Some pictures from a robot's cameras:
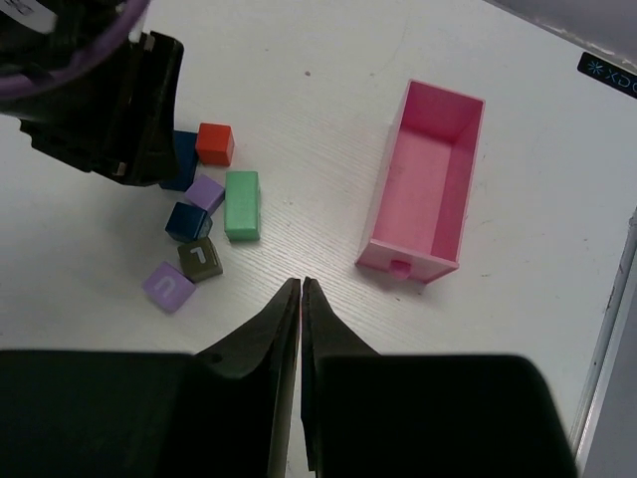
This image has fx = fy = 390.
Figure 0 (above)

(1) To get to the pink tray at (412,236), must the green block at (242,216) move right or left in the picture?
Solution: right
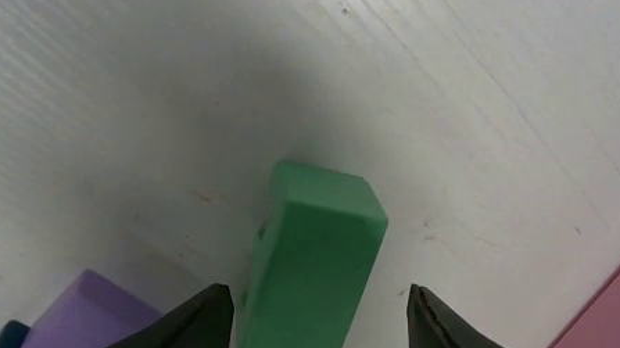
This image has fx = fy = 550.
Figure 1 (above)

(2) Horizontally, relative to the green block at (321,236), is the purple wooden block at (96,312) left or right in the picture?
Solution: left
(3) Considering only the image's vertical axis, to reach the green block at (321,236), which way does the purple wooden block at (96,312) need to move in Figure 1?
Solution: up
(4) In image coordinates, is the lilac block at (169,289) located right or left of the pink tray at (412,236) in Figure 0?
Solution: left
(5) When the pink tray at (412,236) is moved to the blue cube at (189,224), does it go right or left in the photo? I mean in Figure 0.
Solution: left
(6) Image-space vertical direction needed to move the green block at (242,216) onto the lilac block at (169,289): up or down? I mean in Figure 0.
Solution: down
